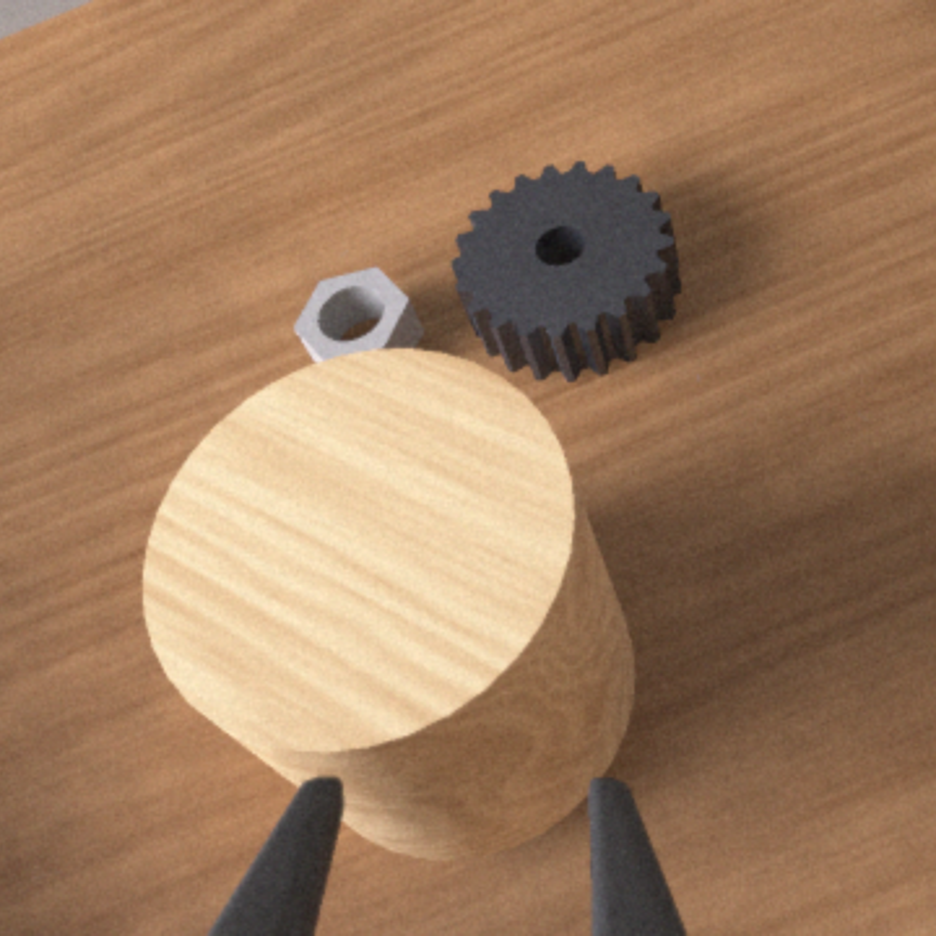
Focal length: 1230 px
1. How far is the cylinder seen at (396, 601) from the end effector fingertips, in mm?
That's about 32 mm.
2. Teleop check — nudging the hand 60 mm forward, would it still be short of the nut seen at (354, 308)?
Yes.
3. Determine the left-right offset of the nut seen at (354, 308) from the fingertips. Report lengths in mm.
My estimate is 31 mm to the left.
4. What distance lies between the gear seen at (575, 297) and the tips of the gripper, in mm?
112 mm.
